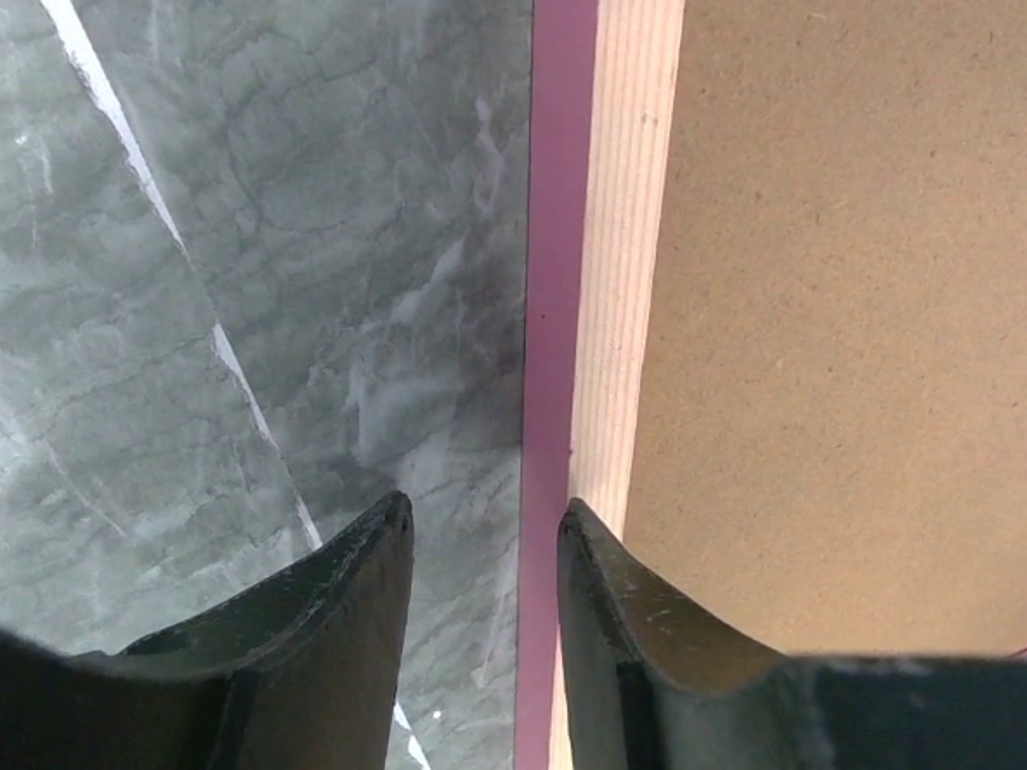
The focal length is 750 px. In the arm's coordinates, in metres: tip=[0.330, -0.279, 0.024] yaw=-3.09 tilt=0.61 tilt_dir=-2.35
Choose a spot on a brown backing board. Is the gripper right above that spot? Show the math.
Brown backing board: at (953, 299)
Spot straight below the gripper: (456, 474)
Error right in the image ≈ 0.130 m
Error up in the image ≈ 0.026 m
Image right, in the arm's axes = (cos(yaw), sin(yaw)) = (cos(-3.09), sin(-3.09)) = (-0.999, -0.052)
Image up, in the arm's axes = (-sin(yaw), cos(yaw)) = (0.052, -0.999)
Move = error right * image right + error up * image up = 0.130 * (-0.999, -0.052) + 0.026 * (0.052, -0.999) = (-0.129, -0.033) m
Target = tip + move = (0.330, -0.279) + (-0.129, -0.033) = (0.201, -0.312) m
Distance to move = sqrt((-0.129)^2 + (-0.033)^2) = 0.133 m
Lined up (within 0.02 m)? 0.133 >= 0.02, so no
